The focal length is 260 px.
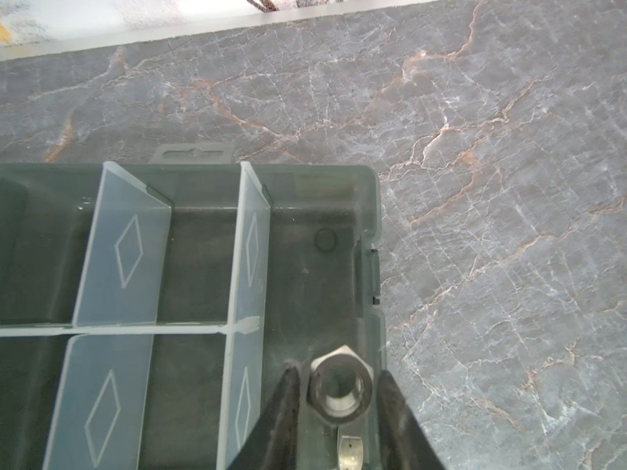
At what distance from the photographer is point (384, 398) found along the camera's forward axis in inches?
2.97

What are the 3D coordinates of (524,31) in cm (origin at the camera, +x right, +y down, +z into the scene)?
(17.9, -16.2, 20.5)

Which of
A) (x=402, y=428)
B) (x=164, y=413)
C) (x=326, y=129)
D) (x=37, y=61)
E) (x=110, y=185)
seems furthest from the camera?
(x=37, y=61)

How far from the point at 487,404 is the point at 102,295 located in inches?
8.19

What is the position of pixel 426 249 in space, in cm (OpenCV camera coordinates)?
(7.6, 0.9, 16.9)

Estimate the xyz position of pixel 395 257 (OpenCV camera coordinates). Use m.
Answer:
(0.054, 0.014, 0.168)

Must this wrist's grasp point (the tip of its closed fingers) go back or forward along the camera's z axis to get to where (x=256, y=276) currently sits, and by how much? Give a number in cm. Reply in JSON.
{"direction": "forward", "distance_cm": 5.0}

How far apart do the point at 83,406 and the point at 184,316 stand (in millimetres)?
54

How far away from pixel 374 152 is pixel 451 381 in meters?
0.147

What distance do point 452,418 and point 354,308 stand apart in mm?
80

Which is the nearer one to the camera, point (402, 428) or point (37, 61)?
point (402, 428)

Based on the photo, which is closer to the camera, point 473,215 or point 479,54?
point 473,215

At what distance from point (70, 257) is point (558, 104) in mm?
356

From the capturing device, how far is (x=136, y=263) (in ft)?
0.481

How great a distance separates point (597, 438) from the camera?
139 millimetres

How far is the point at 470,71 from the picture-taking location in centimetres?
19.8

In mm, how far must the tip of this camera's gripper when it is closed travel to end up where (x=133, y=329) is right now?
84

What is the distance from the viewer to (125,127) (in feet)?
0.656

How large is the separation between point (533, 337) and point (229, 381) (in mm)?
176

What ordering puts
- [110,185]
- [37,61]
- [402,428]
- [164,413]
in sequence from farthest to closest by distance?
[37,61] > [164,413] > [110,185] > [402,428]

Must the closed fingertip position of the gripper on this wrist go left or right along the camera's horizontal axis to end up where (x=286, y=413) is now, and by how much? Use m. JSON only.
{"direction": "left", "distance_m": 0.017}

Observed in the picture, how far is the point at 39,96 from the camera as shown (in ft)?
0.682

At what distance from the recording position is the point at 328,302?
163 mm

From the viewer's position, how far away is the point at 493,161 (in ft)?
0.591

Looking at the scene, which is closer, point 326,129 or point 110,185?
point 110,185

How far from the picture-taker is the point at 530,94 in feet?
0.627

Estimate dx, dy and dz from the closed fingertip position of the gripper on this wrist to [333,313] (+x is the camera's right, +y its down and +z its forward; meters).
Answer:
(0.004, -0.004, 0.066)
